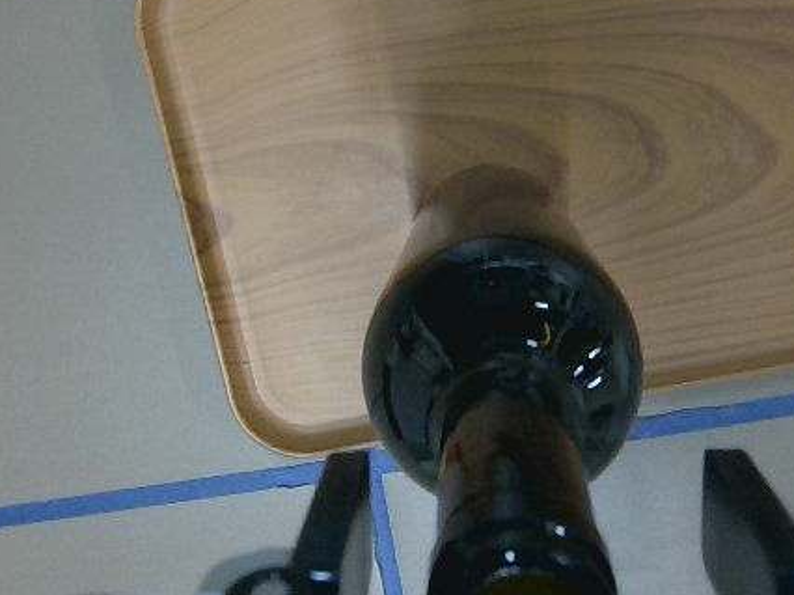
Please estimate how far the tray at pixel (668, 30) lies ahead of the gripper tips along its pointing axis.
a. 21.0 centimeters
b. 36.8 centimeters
a.
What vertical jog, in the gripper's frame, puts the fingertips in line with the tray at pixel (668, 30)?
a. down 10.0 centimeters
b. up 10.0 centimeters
b.
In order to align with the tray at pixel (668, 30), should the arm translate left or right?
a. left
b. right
b.
